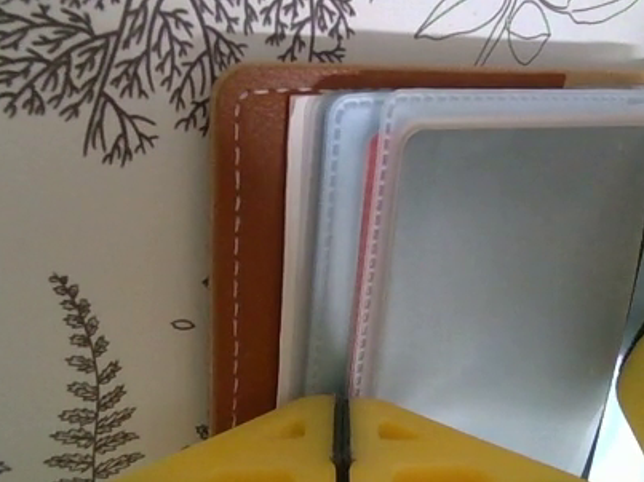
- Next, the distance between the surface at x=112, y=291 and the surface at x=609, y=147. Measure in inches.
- 3.1 in
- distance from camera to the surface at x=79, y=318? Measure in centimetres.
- 8.1 cm
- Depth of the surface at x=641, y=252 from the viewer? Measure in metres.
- 0.114 m
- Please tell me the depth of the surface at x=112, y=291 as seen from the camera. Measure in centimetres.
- 8.2 cm
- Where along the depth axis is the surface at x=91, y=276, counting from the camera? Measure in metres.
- 0.080 m
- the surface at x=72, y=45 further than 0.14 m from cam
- no
